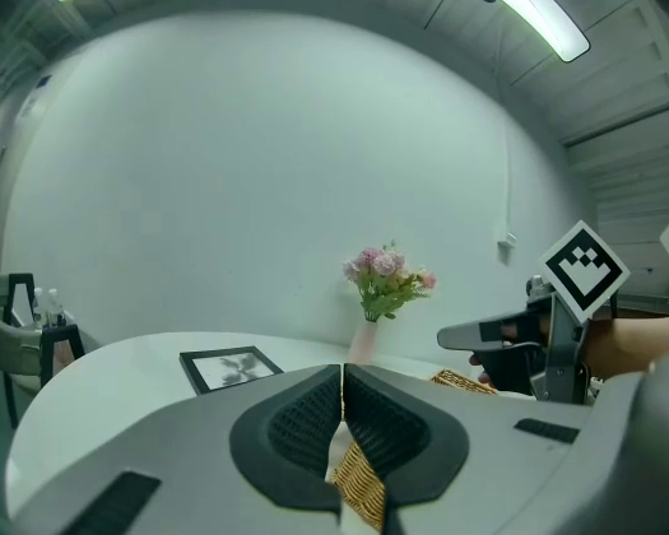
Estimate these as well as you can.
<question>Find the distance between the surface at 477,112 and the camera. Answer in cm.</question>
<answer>67 cm</answer>
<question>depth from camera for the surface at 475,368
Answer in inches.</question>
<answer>20 in</answer>
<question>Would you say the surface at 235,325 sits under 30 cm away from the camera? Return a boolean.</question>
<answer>False</answer>
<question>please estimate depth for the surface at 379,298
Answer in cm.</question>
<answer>46 cm</answer>
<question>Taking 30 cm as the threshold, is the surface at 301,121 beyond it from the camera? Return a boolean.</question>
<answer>True</answer>
